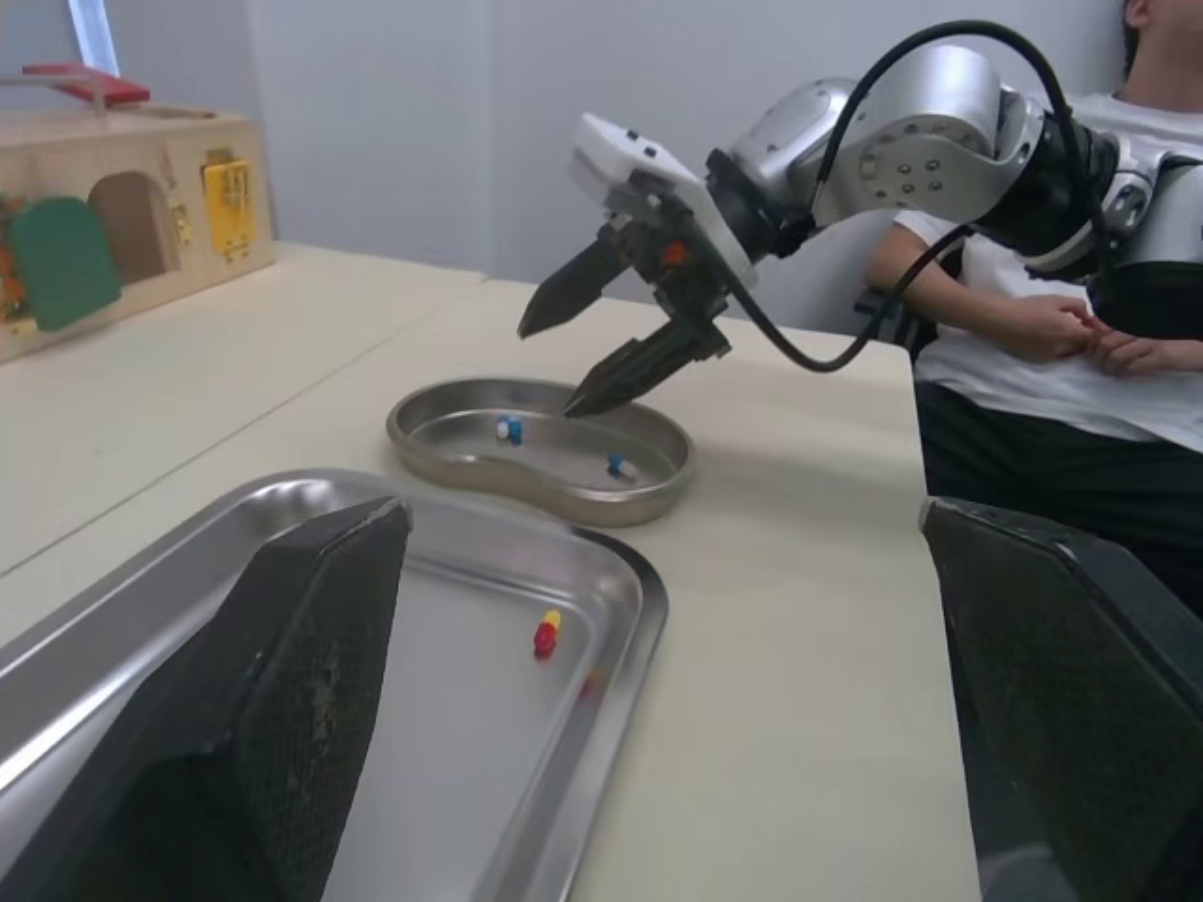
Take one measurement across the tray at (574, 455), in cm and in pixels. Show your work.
Real span ≈ 16.9 cm
Edge pixels: (395, 408), (687, 485)
Span in pixels = sqrt((687 - 395)^2 + (485 - 408)^2) = 302 px
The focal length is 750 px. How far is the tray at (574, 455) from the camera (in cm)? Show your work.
Depth = focal length * real span / span in pixels = 750 * 16.9 / 302 = 42.0 cm
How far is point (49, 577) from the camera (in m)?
0.306
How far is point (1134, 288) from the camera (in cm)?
32.5
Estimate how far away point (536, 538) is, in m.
0.324
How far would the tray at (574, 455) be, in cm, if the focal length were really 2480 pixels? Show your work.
Depth = focal length * real span / span in pixels = 2480 * 16.9 / 302 = 138.8 cm
